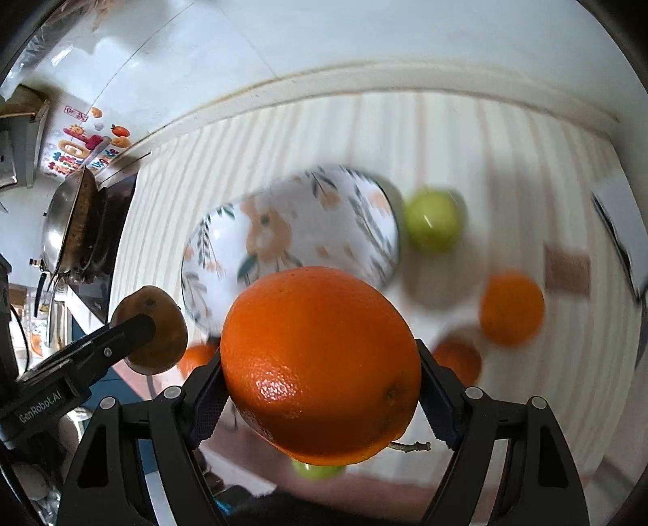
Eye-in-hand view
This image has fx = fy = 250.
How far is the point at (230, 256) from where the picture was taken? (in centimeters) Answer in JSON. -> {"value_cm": 30.3}
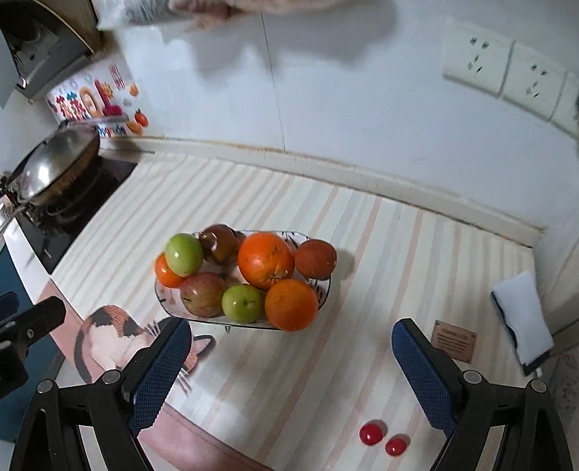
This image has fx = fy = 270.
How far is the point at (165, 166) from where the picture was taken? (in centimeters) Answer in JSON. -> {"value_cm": 63.3}
